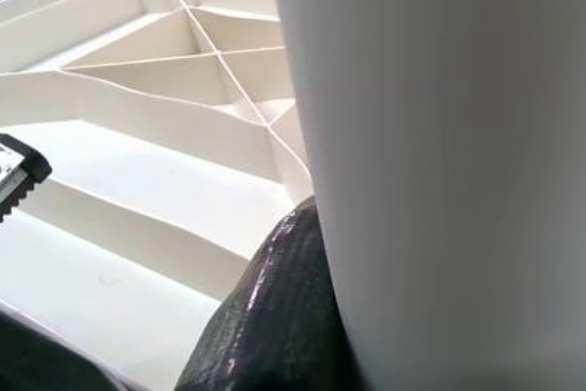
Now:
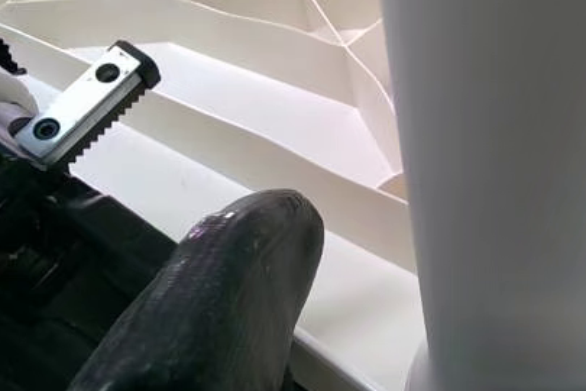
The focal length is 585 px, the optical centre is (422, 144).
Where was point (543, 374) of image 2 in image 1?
out of view
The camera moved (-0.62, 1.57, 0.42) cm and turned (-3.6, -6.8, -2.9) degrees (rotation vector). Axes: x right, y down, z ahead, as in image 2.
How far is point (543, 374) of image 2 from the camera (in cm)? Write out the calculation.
Match in image 1: out of view, so can't triangulate
Depth ≈ 6.6 cm
